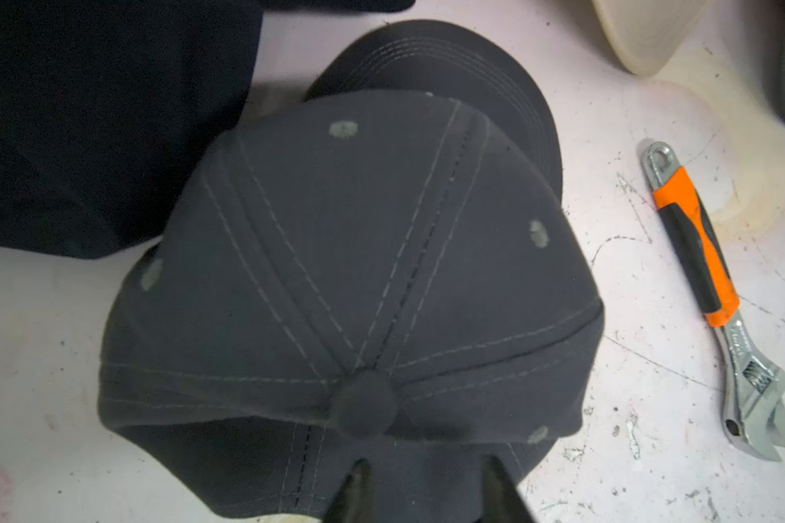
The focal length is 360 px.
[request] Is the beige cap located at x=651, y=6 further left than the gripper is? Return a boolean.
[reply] False
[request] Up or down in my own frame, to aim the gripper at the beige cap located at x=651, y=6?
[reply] Up.
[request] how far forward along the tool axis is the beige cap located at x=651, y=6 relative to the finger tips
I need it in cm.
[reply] 24 cm.
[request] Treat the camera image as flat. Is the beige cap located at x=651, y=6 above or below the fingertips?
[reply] Above.
